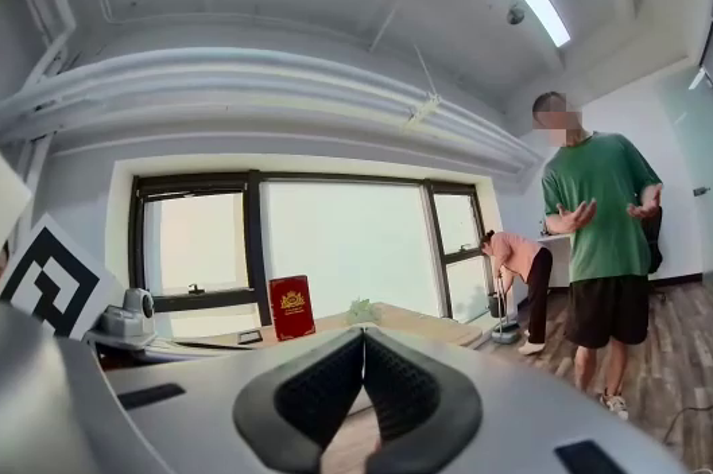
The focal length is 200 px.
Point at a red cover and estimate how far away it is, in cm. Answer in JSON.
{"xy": [290, 307], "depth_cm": 83.8}
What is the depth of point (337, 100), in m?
1.146
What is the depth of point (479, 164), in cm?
229.5
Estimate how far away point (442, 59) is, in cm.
205.3
